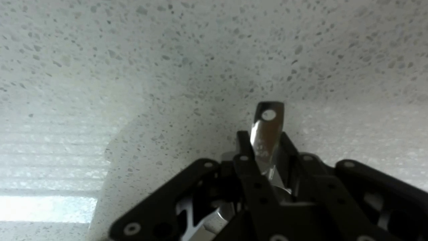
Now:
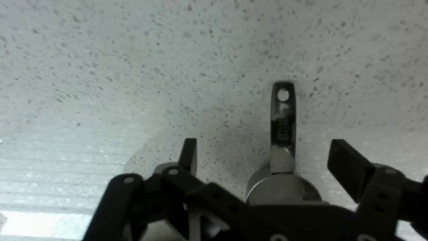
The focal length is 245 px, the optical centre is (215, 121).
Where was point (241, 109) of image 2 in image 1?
[213, 96]
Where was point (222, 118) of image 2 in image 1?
[192, 106]
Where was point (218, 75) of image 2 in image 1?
[183, 58]
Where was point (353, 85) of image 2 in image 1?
[336, 67]
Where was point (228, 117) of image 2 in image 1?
[199, 104]
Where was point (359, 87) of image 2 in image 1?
[342, 70]
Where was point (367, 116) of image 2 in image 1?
[351, 101]
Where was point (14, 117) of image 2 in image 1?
out of view
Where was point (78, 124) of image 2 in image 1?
[30, 115]
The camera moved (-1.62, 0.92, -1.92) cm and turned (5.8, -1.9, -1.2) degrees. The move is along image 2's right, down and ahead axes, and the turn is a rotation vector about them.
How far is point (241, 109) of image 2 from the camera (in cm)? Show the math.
In image 1: (213, 96)
Lens distortion: small
Corrected for the turn = (213, 96) rotated by (-5.8, 1.9, 1.2) degrees = (221, 121)
Disparity in x = 221 − 241 = -20 px
Pixels from centre = 221 − 215 = 6 px
Depth = (focal length × move right − pixels from centre × move ahead) ÷ disparity = (245 × (-1.62) − 6 × (-1.92)) ÷ (-20) = (-396.9 − (-11.52)) ÷ (-20) = -385.38 ÷ (-20) = 19.3 cm
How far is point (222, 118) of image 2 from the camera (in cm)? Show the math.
In image 1: (192, 106)
Lens distortion: small
Corrected for the turn = (192, 106) rotated by (-5.8, 1.9, 1.2) degrees = (200, 130)
Disparity in x = 200 − 222 = -22 px
Pixels from centre = 200 − 215 = -15 px
Depth = (focal length × move right − pixels from centre × move ahead) ÷ disparity = (245 × (-1.62) − (-15) × (-1.92)) ÷ (-22) = (-396.9 − 28.8) ÷ (-22) = -425.7 ÷ (-22) = 19.3 cm
